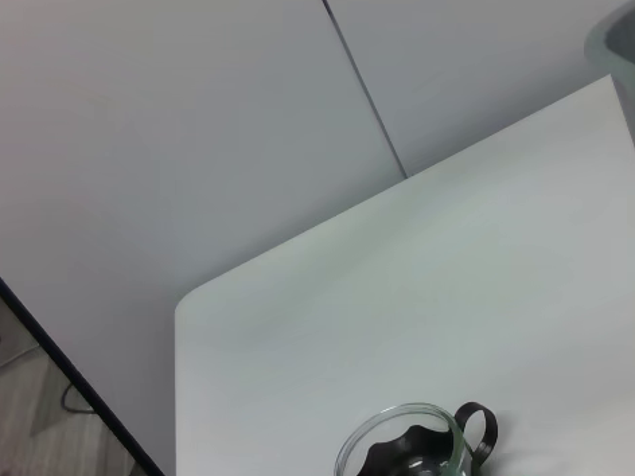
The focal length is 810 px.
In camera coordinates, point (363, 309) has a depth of 0.648 meters.
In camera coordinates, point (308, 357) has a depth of 0.632 meters.
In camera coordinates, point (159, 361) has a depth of 0.874 meters.
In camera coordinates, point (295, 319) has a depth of 0.684 meters.
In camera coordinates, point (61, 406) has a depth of 2.259 meters.
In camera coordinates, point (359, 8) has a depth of 0.752 meters.
